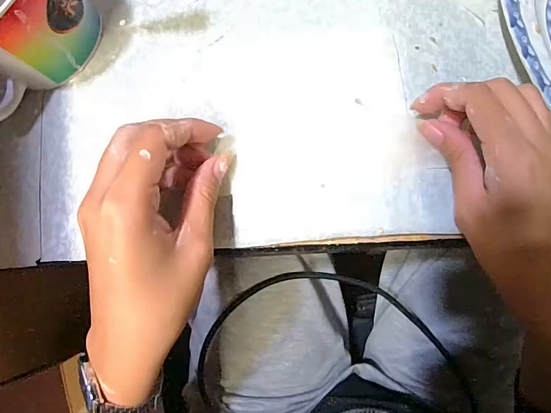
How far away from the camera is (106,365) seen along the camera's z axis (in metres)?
0.194

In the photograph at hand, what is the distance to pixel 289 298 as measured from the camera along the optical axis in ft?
1.185

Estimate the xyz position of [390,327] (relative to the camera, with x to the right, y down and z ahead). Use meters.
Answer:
(0.122, 0.123, 0.425)

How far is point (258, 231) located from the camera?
24.4 cm

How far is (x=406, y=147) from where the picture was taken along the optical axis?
0.811 feet

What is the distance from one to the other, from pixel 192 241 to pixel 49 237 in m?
0.119

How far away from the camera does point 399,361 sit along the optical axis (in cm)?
40.2

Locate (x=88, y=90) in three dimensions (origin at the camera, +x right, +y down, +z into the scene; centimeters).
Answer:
(-12.4, -8.3, 26.6)

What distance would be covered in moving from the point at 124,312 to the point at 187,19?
0.194 meters

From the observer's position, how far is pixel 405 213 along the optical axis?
241 millimetres

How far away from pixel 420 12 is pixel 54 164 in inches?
10.43

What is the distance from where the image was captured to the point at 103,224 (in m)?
0.178

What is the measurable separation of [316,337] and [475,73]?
0.881 ft

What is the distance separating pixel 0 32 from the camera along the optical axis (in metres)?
0.184

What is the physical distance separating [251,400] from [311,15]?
32.6 centimetres

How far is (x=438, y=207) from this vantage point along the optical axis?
0.241 m

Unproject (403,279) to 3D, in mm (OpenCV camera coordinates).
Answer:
(131, 71, 421)
